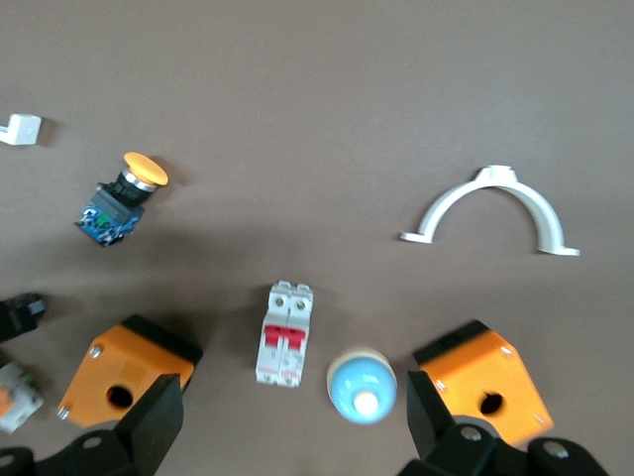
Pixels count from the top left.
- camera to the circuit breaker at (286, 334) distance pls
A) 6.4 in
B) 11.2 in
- B) 11.2 in
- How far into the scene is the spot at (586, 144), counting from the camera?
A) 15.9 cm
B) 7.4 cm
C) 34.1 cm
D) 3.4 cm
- C) 34.1 cm
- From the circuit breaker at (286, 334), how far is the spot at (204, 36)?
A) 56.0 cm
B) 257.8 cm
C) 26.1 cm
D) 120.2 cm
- C) 26.1 cm
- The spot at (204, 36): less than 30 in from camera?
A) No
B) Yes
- B) Yes
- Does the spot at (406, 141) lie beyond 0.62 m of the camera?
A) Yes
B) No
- B) No
